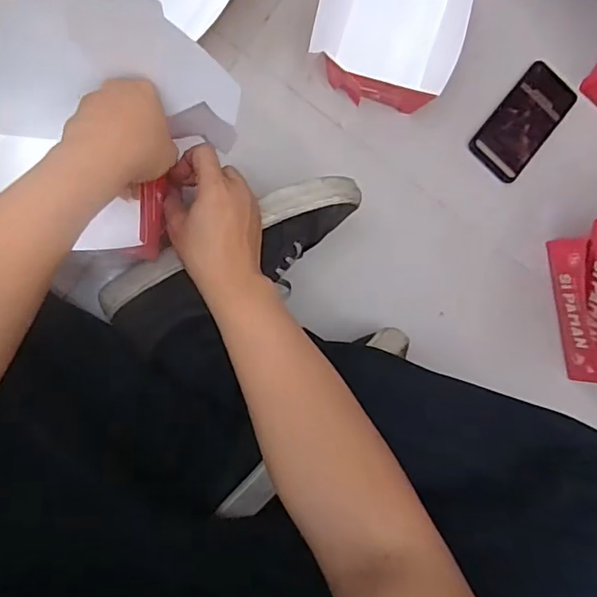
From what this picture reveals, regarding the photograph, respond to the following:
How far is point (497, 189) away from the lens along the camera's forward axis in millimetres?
674

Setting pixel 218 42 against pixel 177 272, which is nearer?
pixel 177 272

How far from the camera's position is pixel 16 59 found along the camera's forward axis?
1.442 ft

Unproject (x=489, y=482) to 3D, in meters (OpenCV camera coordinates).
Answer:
(0.150, 0.150, 0.468)

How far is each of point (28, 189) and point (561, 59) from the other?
2.322ft

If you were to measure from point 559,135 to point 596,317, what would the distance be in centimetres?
23.0

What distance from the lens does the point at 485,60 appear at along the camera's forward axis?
0.662 meters

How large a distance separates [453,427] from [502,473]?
0.050m

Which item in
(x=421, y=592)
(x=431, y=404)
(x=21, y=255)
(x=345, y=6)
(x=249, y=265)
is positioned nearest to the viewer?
(x=21, y=255)

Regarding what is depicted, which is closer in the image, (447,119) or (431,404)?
(431,404)

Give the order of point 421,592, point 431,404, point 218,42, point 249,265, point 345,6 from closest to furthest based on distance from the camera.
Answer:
point 421,592
point 249,265
point 431,404
point 218,42
point 345,6

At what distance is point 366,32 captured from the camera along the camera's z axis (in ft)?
2.113

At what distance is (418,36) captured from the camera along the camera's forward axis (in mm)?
655

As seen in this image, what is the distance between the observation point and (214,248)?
0.425 m

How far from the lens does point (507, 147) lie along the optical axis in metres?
0.677

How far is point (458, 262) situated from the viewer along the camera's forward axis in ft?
2.215

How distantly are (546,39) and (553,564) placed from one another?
62.1cm

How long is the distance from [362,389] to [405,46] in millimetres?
419

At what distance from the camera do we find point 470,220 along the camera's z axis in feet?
2.223

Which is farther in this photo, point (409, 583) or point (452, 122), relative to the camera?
point (452, 122)

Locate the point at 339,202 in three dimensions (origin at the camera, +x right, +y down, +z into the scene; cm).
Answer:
(3.5, -9.5, 52.1)

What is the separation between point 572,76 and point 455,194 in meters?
0.234

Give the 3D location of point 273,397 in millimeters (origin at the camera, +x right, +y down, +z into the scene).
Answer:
(-23, 75, 401)
